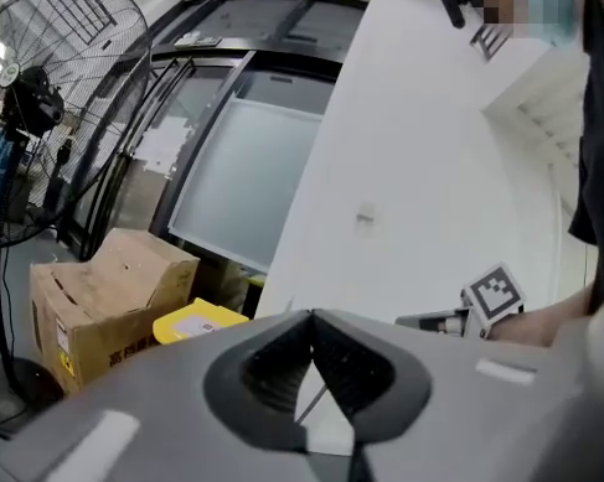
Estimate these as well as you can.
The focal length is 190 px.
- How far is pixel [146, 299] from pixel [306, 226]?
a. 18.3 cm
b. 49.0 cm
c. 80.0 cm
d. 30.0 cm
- c. 80.0 cm
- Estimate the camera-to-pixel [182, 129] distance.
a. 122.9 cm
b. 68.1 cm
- a. 122.9 cm
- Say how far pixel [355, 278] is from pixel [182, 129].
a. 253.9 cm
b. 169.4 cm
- b. 169.4 cm
